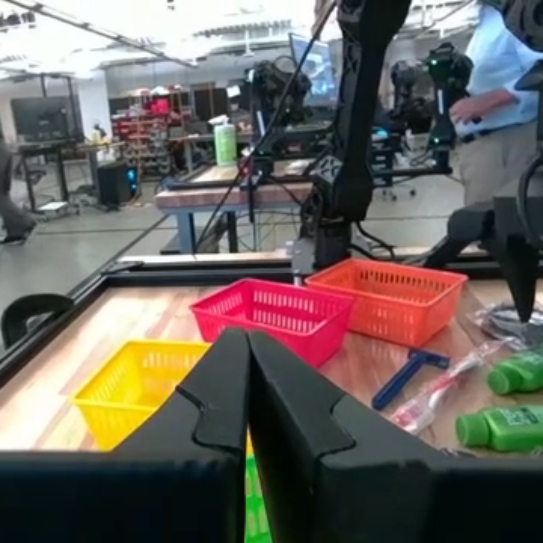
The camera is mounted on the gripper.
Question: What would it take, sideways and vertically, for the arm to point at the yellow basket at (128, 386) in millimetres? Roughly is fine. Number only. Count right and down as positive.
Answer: [-78, +197]

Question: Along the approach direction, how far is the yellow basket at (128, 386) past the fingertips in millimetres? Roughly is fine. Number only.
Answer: 296

